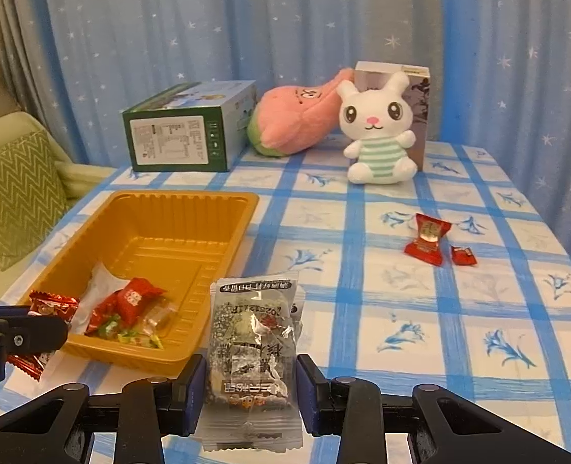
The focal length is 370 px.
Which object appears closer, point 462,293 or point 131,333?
point 131,333

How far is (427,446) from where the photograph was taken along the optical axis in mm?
65

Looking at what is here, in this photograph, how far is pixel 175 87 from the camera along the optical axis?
835 mm

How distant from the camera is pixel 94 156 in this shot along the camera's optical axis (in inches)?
54.49

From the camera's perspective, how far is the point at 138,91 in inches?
45.56

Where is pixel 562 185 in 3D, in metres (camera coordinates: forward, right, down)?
(0.739, 0.672, -0.130)

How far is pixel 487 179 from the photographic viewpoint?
0.665m

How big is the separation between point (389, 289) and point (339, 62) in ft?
2.229

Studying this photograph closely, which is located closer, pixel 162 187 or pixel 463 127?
pixel 162 187

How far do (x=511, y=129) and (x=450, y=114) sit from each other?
156mm

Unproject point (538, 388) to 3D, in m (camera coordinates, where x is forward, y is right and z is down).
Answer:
(0.296, 0.259, 0.146)

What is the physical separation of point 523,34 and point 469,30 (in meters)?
0.131

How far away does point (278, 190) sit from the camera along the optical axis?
0.627 m

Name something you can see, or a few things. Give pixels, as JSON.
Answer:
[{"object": "clear wrapped snack", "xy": [253, 348]}]

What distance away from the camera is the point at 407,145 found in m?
0.597

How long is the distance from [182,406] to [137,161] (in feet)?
2.316

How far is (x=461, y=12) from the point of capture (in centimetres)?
69.4

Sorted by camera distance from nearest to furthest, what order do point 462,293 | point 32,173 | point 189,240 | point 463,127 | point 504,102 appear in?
point 462,293 → point 189,240 → point 504,102 → point 463,127 → point 32,173
